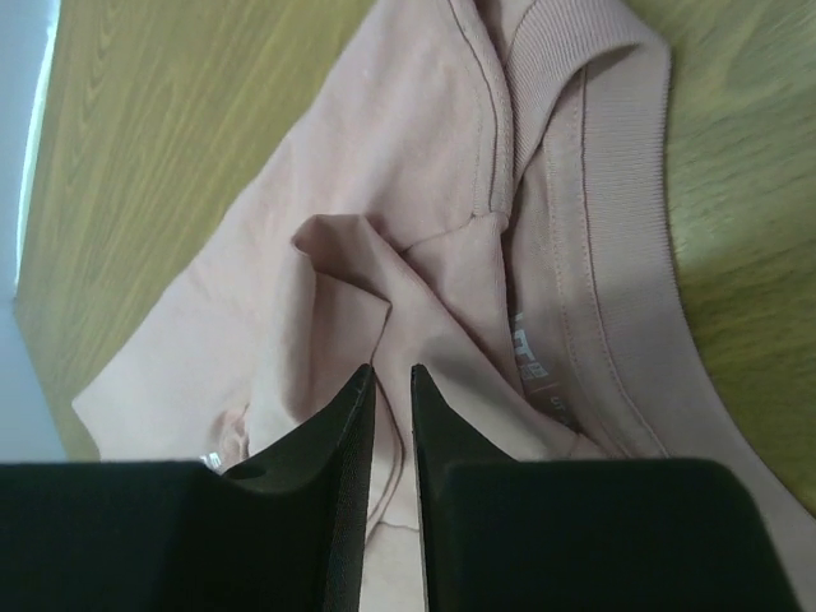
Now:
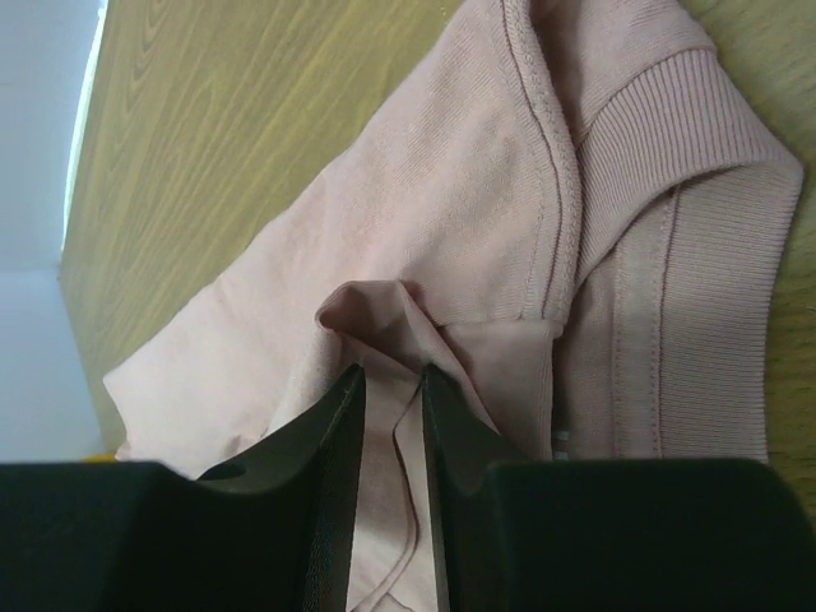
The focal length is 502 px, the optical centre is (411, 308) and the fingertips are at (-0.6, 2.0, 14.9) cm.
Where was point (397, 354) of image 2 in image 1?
[366, 284]
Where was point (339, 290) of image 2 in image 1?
[307, 222]
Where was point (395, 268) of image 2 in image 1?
[361, 204]
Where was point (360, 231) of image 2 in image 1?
[326, 180]
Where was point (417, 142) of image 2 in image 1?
[371, 85]
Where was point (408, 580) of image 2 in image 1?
[398, 498]
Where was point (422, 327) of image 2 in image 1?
[387, 255]
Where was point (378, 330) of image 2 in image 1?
[348, 265]
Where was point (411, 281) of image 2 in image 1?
[375, 213]
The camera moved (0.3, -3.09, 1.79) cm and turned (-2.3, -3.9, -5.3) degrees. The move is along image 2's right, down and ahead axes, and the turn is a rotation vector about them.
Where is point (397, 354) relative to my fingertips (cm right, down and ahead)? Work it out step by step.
In image 1: (366, 284)
Lens distortion: small
Corrected for the turn = (366, 284) rotated by (2.3, 3.9, 5.3) degrees = (404, 261)
Parallax in y = 261 - 354 = -93 px
Pixels from centre = 261 - 308 = -47 px
Depth = (focal length × move down - pixels from centre × move ahead) / parallax = (502 × (-3.09) - (-47) × 1.79) / (-93) = (-1551.18 - (-84.13)) / (-93) = -1467.05 / (-93) = 15.8 cm
Right of the camera = (x - centre x) × depth / focal length = (397 - 411) × 15.8 / 502 = -0.4 cm
Down from the camera = (y - centre y) × depth / focal length = (354 - 308) × 15.8 / 502 = 1.4 cm
Offset = (right, down, depth) - fingertips = (-0.4, 1.4, 15.8) - (-0.6, 2.0, 14.9) = (0.2, -0.6, 0.9) cm
Is that point where the fingertips would close? maybe
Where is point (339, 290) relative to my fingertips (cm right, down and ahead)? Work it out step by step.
In image 1: (307, 222)
Lens distortion: small
Corrected for the turn = (307, 222) rotated by (2.3, 3.9, 5.3) degrees = (351, 195)
Parallax in y = 195 - 290 = -95 px
Pixels from centre = 195 - 308 = -113 px
Depth = (focal length × move down - pixels from centre × move ahead) / parallax = (502 × (-3.09) - (-113) × 1.79) / (-95) = (-1551.18 - (-202.27)) / (-95) = -1348.91 / (-95) = 14.2 cm
Right of the camera = (x - centre x) × depth / focal length = (339 - 411) × 14.2 / 502 = -2.0 cm
Down from the camera = (y - centre y) × depth / focal length = (290 - 308) × 14.2 / 502 = -0.5 cm
Offset = (right, down, depth) - fingertips = (-2.0, -0.5, 14.2) - (-0.6, 2.0, 14.9) = (-1.4, -2.5, -0.7) cm
Is that point where the fingertips would close? no
